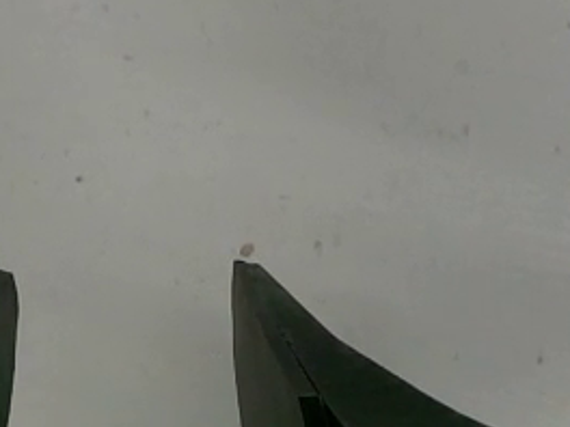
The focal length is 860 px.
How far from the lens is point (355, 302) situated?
274mm

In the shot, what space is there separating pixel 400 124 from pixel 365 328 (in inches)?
2.54

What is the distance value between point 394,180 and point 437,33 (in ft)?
0.147

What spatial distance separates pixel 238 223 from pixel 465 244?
72mm

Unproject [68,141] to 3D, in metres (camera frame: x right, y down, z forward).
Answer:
(-0.080, -0.027, 0.307)

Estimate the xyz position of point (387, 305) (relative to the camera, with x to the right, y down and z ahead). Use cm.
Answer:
(3.0, 2.8, 27.0)

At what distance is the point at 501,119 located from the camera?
251mm

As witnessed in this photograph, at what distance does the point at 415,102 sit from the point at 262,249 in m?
0.068

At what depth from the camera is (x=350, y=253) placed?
27.2 cm

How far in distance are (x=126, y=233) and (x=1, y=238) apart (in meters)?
0.059

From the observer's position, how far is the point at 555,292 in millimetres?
252

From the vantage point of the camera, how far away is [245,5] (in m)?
0.274

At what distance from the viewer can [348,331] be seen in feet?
0.906

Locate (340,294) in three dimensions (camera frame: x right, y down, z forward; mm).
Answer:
(16, 25, 275)

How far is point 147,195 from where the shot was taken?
0.975 ft

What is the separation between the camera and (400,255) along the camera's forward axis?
0.875 ft

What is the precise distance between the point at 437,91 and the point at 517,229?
4.5 cm

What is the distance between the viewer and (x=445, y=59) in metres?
0.254
